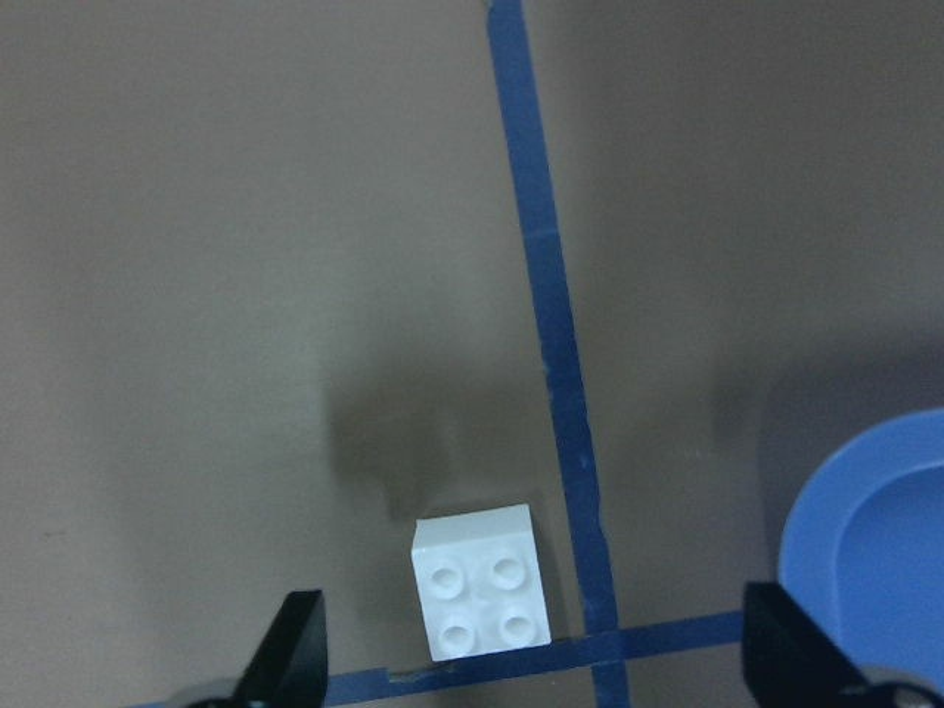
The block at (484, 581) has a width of 3.2 centimetres.
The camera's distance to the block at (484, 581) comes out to 17.7 centimetres.
